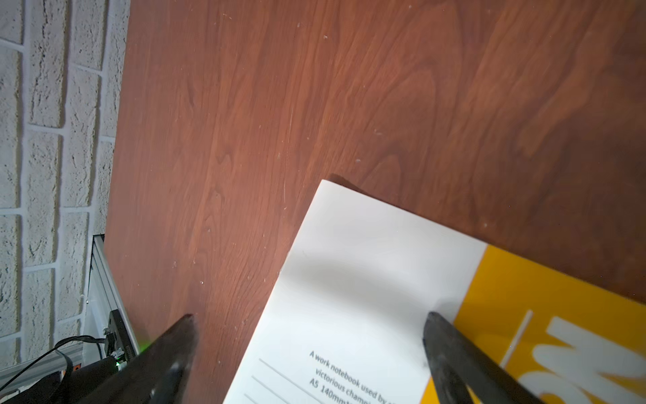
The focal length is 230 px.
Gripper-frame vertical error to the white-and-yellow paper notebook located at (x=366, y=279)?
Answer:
4 mm up
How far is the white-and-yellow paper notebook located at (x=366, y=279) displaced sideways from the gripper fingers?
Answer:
26 mm right
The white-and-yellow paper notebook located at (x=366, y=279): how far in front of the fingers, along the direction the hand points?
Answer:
21 mm
